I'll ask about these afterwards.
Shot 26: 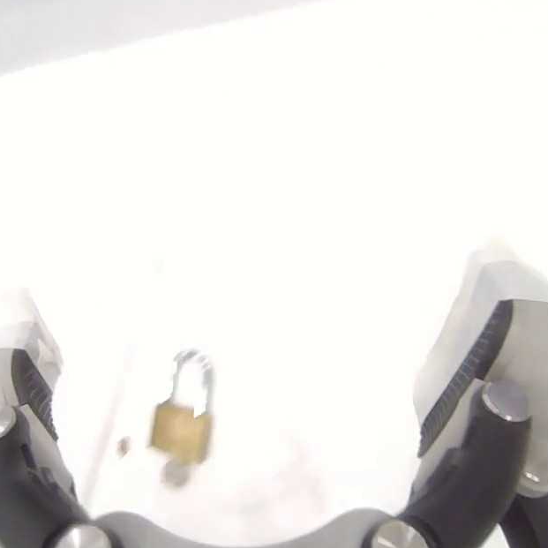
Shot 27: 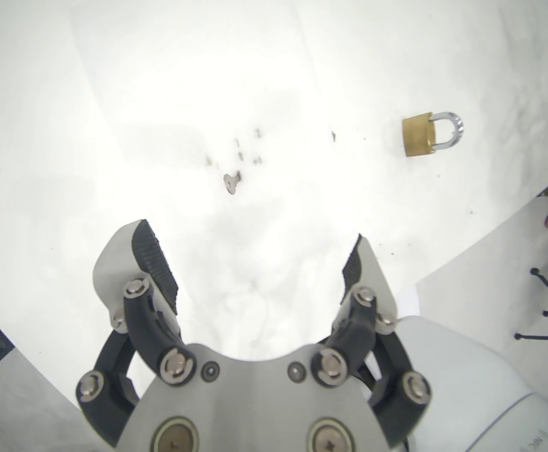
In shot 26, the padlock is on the left.
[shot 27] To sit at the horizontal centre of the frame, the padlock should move left.
